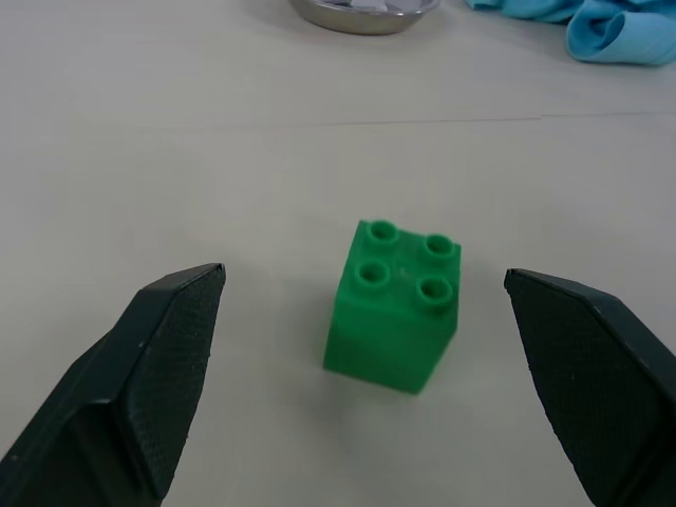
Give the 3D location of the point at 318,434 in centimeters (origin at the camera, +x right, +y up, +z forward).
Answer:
(-0.5, -4.9, 11.3)

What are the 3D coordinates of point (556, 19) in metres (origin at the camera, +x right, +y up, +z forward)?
(0.205, 0.222, 0.386)

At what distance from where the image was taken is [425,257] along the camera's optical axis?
118 mm

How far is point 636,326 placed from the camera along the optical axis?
0.220 ft

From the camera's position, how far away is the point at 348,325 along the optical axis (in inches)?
4.51

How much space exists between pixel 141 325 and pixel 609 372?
0.07 metres

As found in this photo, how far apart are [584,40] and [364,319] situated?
362mm

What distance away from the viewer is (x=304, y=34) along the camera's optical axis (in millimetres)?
331

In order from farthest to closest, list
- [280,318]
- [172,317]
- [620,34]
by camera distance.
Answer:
[620,34] > [280,318] > [172,317]

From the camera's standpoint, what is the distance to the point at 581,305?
7.3 centimetres

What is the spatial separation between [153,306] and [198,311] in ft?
0.04

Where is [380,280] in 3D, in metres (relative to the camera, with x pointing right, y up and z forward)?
(0.012, -0.007, 0.115)

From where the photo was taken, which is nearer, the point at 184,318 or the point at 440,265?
the point at 184,318

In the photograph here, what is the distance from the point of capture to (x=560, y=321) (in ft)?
0.26

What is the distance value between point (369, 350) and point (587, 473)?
6.0 centimetres

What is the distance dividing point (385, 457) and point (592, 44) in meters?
0.38

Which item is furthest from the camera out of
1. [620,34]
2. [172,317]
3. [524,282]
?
[620,34]

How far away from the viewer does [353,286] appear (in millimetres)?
112

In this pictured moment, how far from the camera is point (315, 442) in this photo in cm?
11.1

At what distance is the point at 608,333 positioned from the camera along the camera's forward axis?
66 millimetres

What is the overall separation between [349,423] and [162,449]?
63mm

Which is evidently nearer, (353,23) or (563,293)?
(563,293)

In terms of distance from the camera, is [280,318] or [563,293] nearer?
[563,293]
